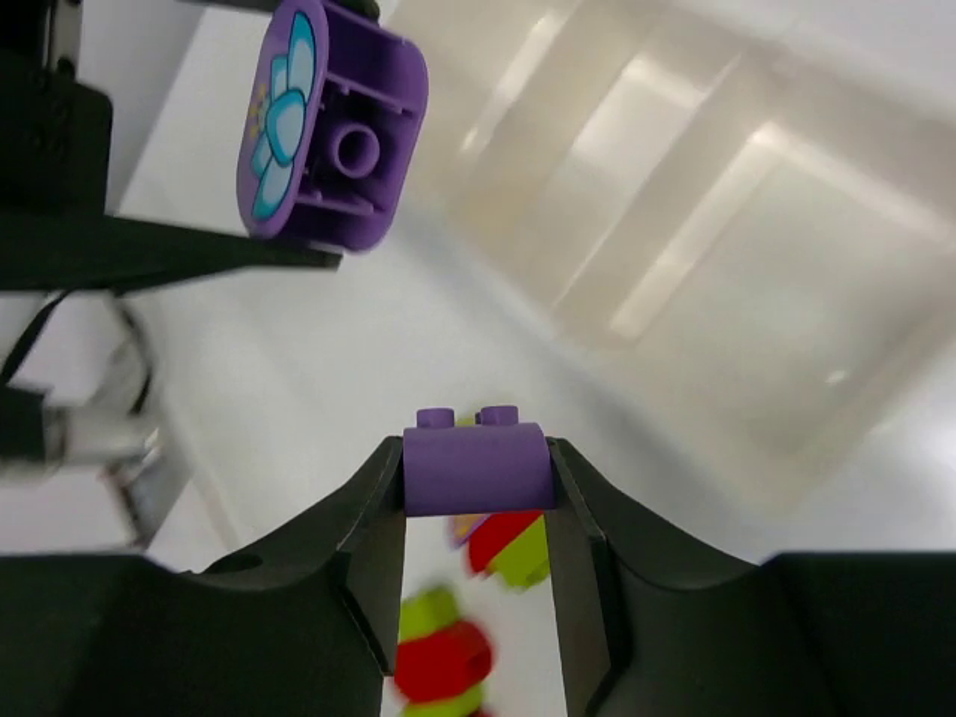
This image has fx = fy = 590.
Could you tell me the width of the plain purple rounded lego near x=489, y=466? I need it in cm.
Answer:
Around 2.0 cm across.
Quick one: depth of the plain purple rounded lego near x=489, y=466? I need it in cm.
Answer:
About 12.8 cm from the camera.
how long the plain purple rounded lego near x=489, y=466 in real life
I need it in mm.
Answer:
It's about 32 mm long.
